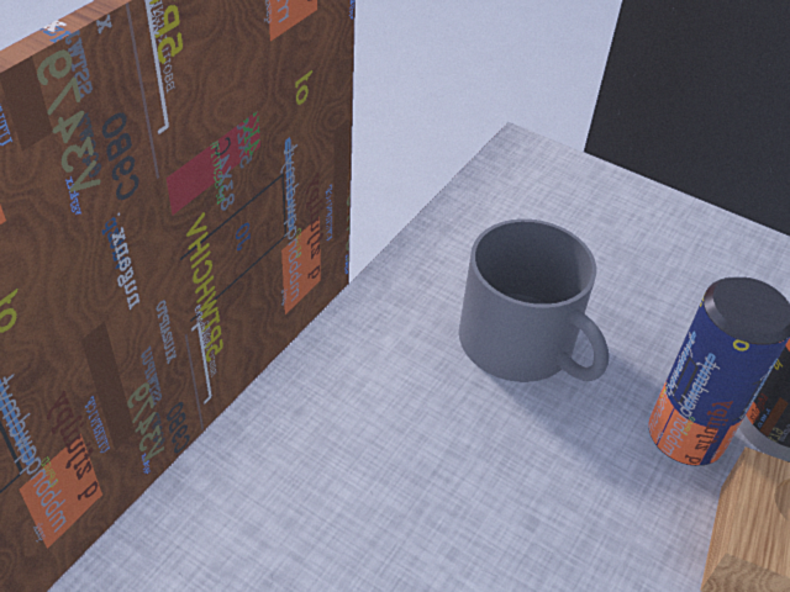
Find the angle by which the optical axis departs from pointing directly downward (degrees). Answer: 43°
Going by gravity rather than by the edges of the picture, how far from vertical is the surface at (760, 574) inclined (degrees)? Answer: 1°
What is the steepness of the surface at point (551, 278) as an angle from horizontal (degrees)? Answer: 90°
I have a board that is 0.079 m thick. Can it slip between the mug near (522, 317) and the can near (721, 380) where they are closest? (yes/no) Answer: no
